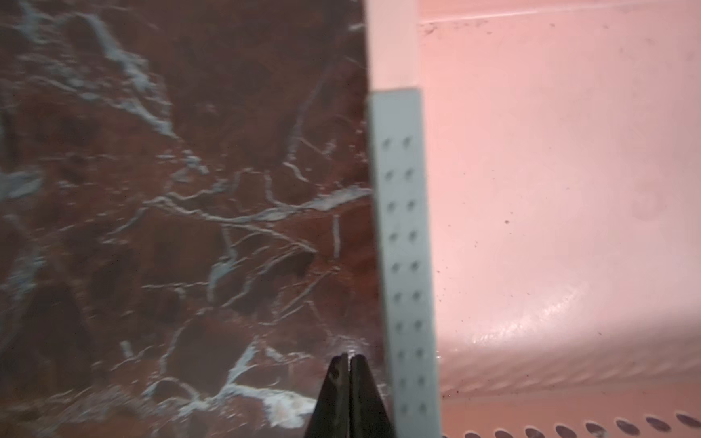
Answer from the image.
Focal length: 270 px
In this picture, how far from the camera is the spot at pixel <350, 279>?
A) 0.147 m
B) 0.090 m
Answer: A
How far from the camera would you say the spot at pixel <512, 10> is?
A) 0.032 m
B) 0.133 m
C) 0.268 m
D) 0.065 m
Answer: B
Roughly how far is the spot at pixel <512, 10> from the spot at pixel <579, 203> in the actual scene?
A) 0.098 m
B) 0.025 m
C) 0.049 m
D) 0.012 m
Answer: A
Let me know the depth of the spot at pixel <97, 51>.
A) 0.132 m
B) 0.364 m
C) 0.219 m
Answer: A
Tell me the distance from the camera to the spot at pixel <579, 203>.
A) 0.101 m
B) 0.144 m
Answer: B
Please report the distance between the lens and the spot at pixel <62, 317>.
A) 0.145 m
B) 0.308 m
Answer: A
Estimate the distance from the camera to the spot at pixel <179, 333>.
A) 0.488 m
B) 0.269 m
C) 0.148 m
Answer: C
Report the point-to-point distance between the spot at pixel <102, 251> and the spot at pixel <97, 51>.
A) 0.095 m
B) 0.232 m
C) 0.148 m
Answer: A
